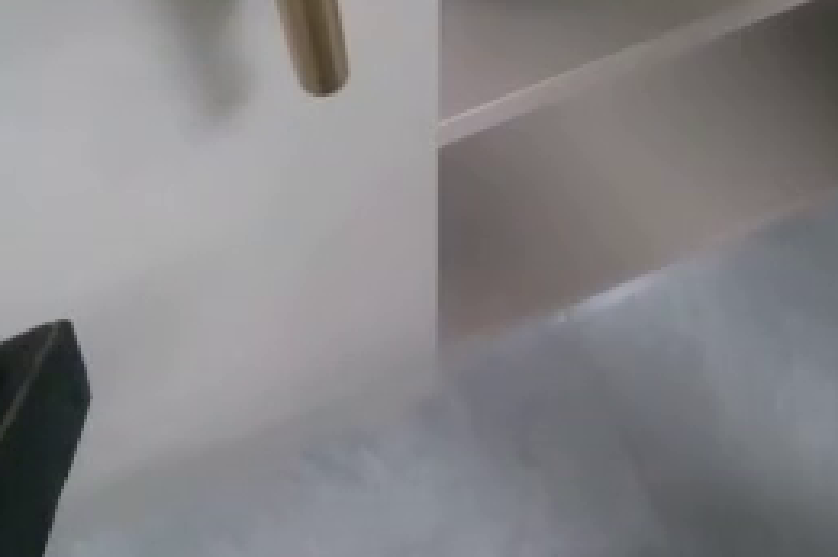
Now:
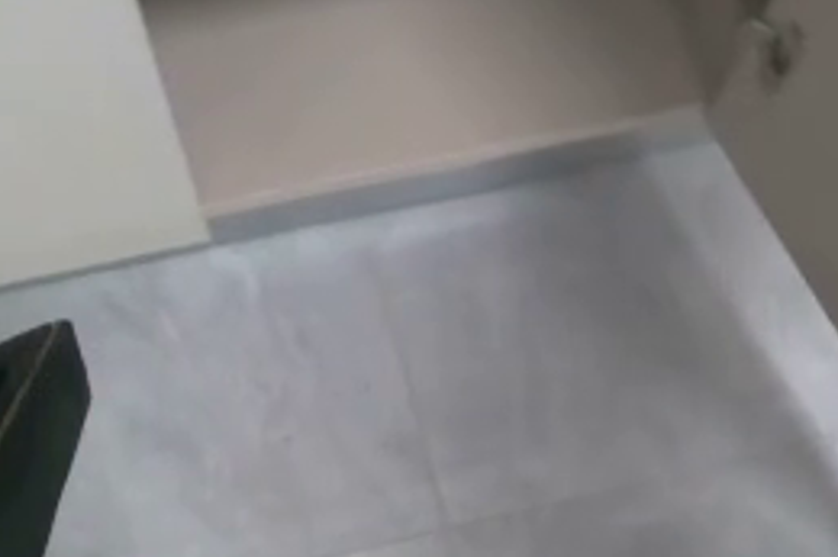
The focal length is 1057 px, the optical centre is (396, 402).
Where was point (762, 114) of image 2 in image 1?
out of view
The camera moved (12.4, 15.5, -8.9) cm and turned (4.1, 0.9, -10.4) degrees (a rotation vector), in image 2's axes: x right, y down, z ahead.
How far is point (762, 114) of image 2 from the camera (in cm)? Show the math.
Same point in image 1: out of view, so can't triangulate
Depth by eye ≈ 64.3 cm
